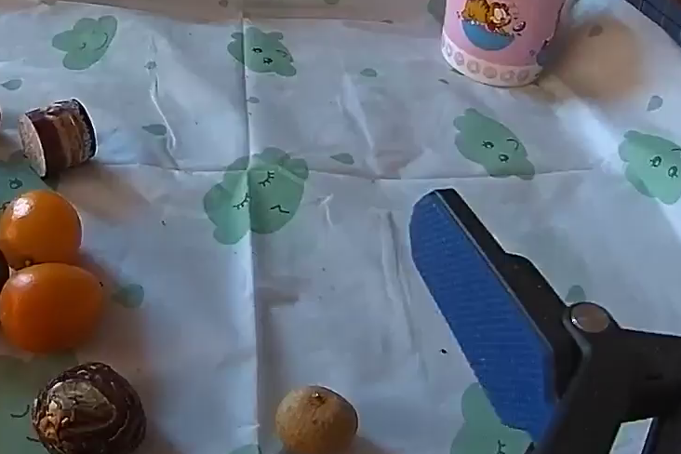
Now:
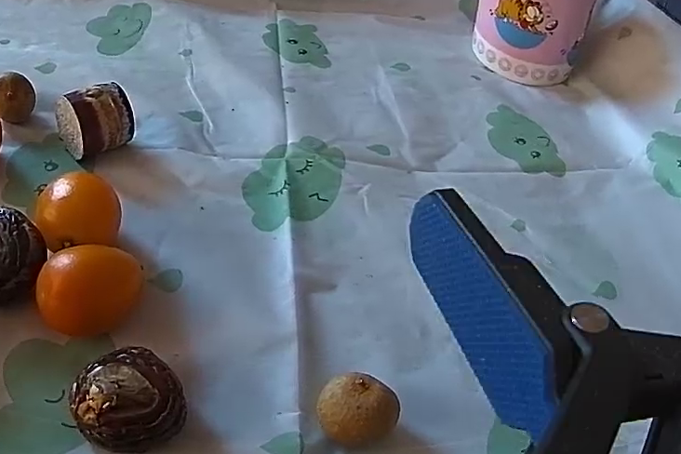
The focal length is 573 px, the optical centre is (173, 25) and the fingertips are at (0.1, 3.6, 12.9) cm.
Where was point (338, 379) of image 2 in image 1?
[295, 392]
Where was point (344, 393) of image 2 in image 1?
[301, 407]
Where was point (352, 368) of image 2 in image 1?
[311, 382]
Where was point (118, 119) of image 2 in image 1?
[79, 136]
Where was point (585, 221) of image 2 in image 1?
[556, 226]
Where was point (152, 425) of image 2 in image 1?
[111, 439]
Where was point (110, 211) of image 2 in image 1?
[70, 229]
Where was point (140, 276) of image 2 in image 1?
[101, 293]
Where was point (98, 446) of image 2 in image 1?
out of view
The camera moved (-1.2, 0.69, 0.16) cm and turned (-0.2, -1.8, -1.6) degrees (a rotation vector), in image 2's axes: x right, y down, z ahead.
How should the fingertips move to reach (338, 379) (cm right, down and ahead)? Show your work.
Same point in image 1: (295, 392)
Lens distortion: too large to triangulate
Depth by eye ≈ 15.6 cm
Right of the camera ≈ 5.4 cm
Down from the camera ≈ 11.6 cm
From the fingertips = (right, down, depth) - fingertips = (5.4, 11.6, 15.6) - (0.1, 3.6, 12.9) = (5.3, 8.0, 2.7) cm
If I closed now, would that point be between the fingertips? no
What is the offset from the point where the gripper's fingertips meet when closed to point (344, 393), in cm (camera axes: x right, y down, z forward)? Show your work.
Same point in image 1: (301, 407)
Lens distortion: too large to triangulate
Depth by eye ≈ 14.8 cm
Right of the camera ≈ 5.4 cm
Down from the camera ≈ 11.7 cm
From the fingertips = (right, down, depth) - fingertips = (5.4, 11.7, 14.8) - (0.1, 3.6, 12.9) = (5.3, 8.1, 1.9) cm
If I closed now, would that point be between the fingertips? no
